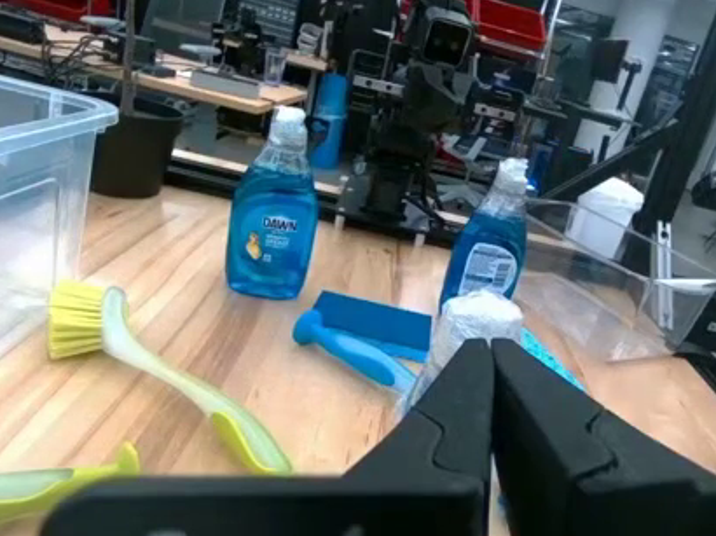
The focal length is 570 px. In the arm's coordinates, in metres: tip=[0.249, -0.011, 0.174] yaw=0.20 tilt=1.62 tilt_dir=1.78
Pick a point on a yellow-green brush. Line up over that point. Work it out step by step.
Yellow-green brush: at (89, 327)
Where the gripper would land: below the picture
Gap right in the picture ≈ -0.204 m
Gap up in the picture ≈ 0.234 m
Picture right, in the arm's axes = (cos(yaw), sin(yaw)) = (cos(0.20), sin(0.20)) = (0.980, 0.199)
Picture up, in the arm's axes = (-sin(yaw), cos(yaw)) = (-0.199, 0.980)
Move = gap right × picture right + gap up × picture up = -0.204 × (0.980, 0.199) + 0.234 × (-0.199, 0.980) = (-0.246, 0.189) m
Goal = tip + move = (0.249, -0.011) + (-0.246, 0.189) = (0.003, 0.178) m
Distance to move = √((-0.246)² + 0.189²) = 0.310 m
Already lined up (within 0.02 m)? 0.310 ≥ 0.02, so no
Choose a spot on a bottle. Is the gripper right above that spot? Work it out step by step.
Bottle: at (271, 231)
Where the gripper would land: below the picture
Gap right in the picture ≈ -0.136 m
Gap up in the picture ≈ 0.376 m
Picture right, in the arm's axes = (cos(yaw), sin(yaw)) = (cos(0.20), sin(0.20)) = (0.980, 0.199)
Picture up, in the arm's axes = (-sin(yaw), cos(yaw)) = (-0.199, 0.980)
Move = gap right × picture right + gap up × picture up = -0.136 × (0.980, 0.199) + 0.376 × (-0.199, 0.980) = (-0.208, 0.341) m
Goal = tip + move = (0.249, -0.011) + (-0.208, 0.341) = (0.041, 0.330) m
Distance to move = √((-0.208)² + 0.341²) = 0.399 m
Lined up (within 0.02 m)? 0.399 ≥ 0.02, so no
